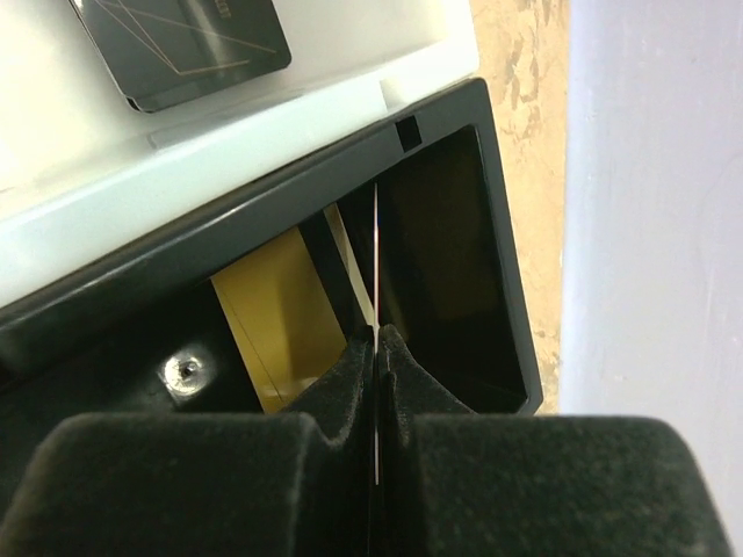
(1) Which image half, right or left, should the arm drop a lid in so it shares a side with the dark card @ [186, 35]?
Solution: left
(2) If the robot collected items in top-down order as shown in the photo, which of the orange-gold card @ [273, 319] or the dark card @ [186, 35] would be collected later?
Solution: the orange-gold card
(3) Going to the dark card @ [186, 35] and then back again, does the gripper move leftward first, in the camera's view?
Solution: yes
